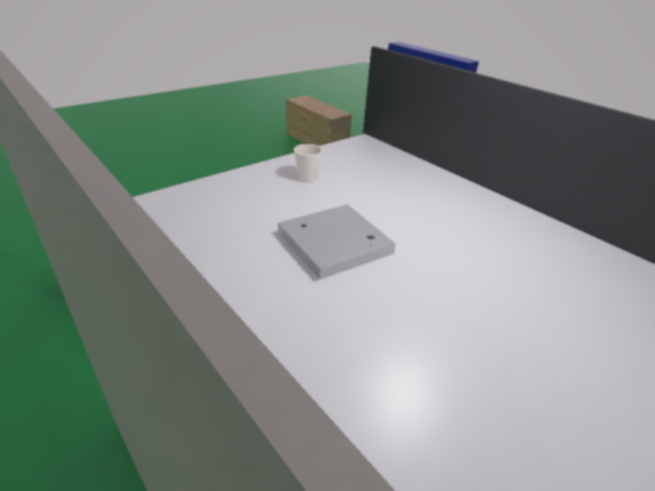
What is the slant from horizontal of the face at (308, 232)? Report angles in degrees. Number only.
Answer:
2
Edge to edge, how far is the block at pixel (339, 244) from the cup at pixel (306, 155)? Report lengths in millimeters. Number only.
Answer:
202
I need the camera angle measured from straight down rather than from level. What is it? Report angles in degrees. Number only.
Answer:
55
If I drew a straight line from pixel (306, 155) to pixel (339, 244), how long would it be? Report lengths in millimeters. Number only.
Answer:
383
